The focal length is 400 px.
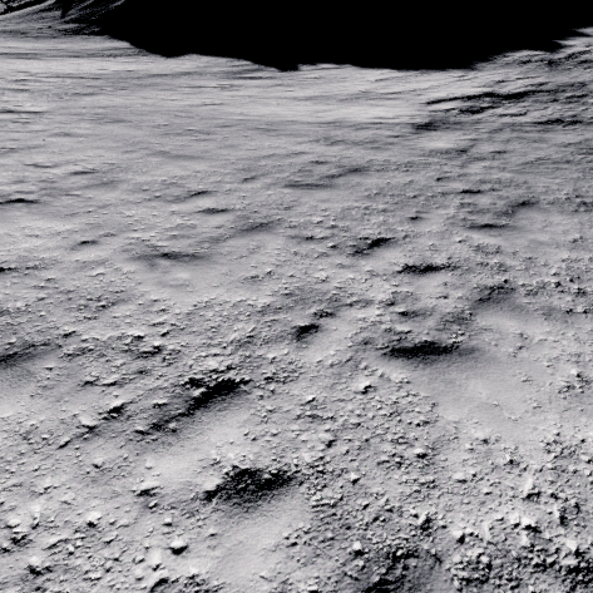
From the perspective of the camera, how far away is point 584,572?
270 centimetres

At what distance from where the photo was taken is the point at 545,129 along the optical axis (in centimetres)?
1402

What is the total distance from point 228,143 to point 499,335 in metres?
10.2

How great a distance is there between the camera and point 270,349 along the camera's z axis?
4.56 m

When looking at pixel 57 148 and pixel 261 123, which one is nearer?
pixel 57 148

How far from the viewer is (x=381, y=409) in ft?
12.6

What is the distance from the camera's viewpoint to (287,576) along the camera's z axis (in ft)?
8.80

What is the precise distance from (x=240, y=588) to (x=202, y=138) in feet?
41.0

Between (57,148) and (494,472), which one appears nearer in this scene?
(494,472)

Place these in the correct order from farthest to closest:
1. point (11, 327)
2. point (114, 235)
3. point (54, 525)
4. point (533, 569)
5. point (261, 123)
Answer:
1. point (261, 123)
2. point (114, 235)
3. point (11, 327)
4. point (54, 525)
5. point (533, 569)

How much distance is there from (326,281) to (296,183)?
4308 millimetres

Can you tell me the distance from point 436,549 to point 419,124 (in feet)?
50.1

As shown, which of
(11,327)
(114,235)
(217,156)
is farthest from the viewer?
(217,156)

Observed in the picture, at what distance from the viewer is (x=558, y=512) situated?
9.93ft

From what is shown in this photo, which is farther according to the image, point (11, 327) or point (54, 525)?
point (11, 327)

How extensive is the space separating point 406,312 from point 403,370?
3.73 ft

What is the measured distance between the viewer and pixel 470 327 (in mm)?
4988

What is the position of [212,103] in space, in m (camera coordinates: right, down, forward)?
(-3.81, -8.87, 18.24)

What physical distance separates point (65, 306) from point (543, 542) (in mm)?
5433

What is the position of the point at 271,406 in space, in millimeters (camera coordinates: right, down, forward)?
(-227, 1032, 3862)

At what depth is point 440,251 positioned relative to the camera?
22.0ft

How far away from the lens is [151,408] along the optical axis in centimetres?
383

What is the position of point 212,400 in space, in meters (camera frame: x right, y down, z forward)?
(-0.79, 0.98, 3.92)
